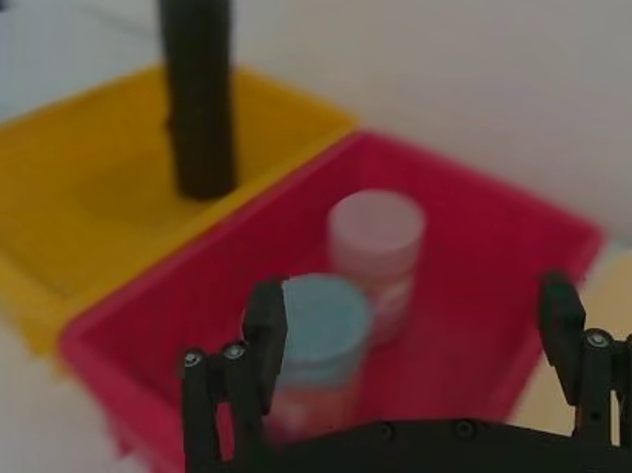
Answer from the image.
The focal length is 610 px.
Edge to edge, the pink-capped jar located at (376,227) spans 4 centimeters.
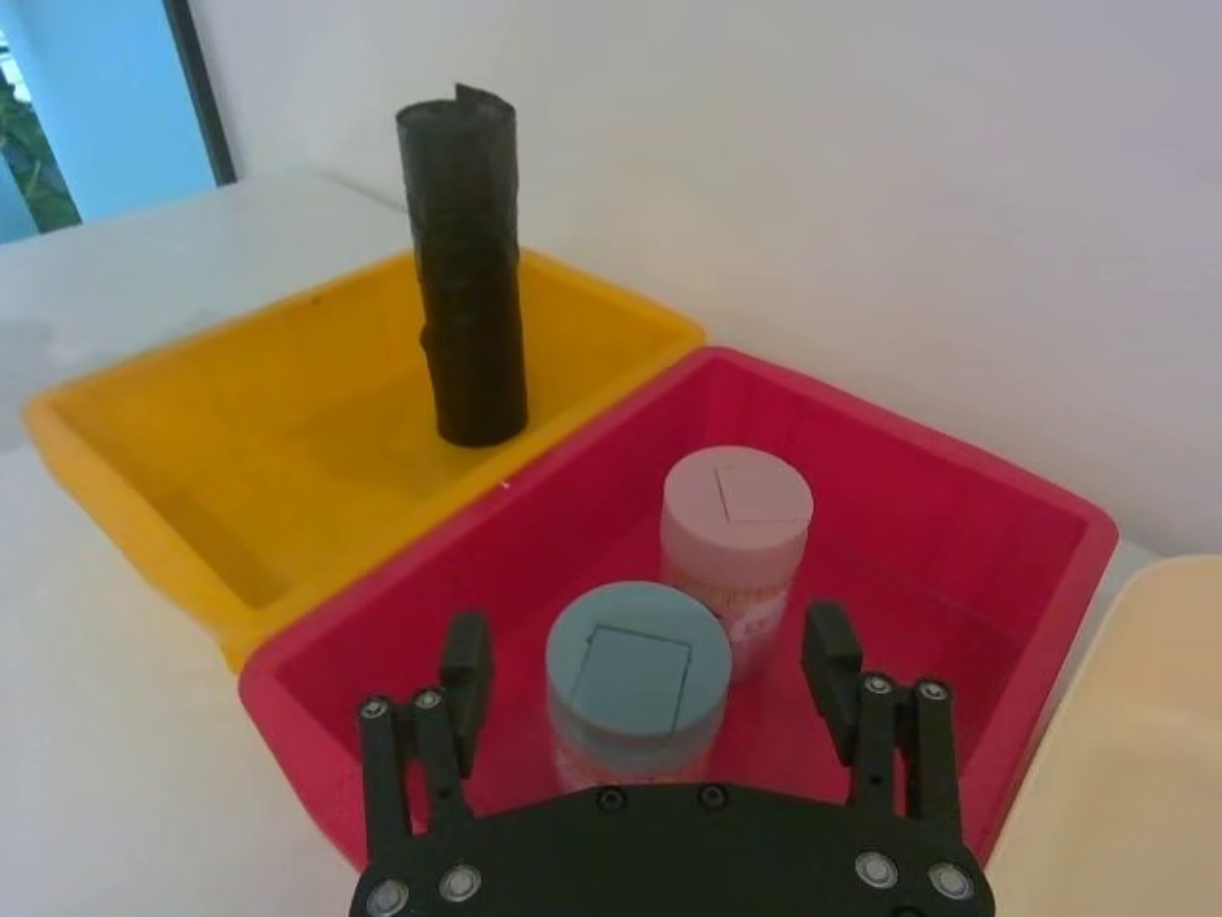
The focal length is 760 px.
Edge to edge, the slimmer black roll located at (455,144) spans 4 centimeters.
